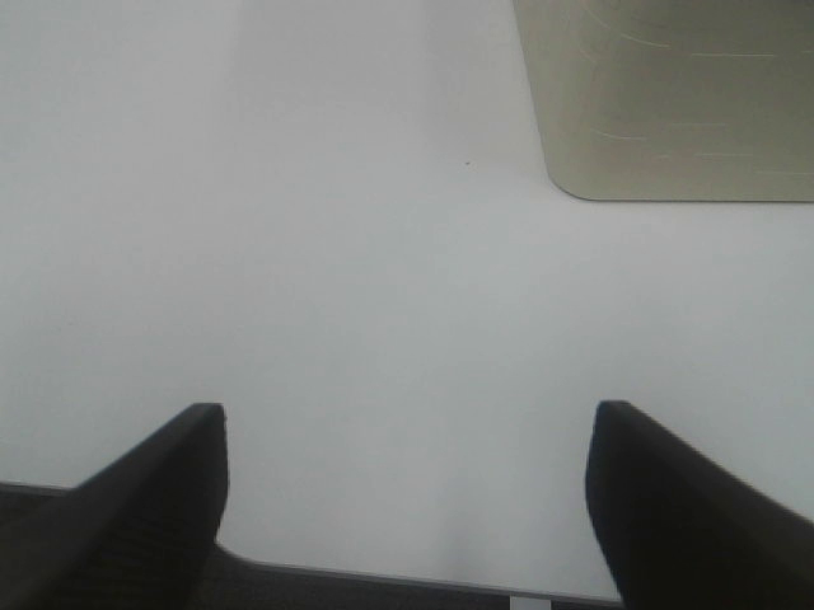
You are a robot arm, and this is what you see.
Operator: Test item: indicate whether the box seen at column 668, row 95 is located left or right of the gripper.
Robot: The box seen at column 668, row 95? right.
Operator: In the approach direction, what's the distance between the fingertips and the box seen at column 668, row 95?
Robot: 258 mm forward.
